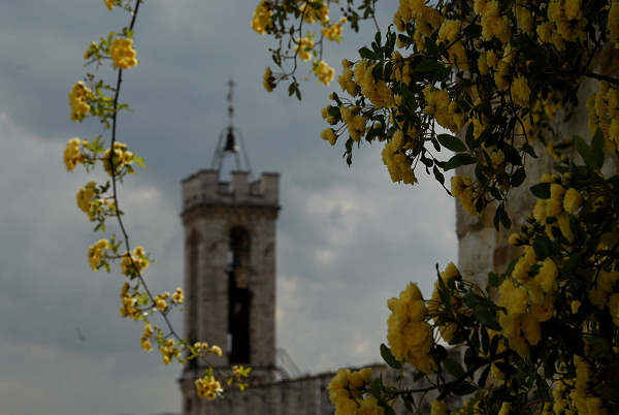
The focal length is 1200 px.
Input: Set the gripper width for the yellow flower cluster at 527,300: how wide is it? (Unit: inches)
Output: Just about 2.0 in.
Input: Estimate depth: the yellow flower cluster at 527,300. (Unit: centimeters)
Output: That's 113.1 cm.
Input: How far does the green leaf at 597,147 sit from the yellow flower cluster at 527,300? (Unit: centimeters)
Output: The distance is about 17.0 cm.
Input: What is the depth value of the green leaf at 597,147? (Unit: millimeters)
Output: Around 1171 mm.
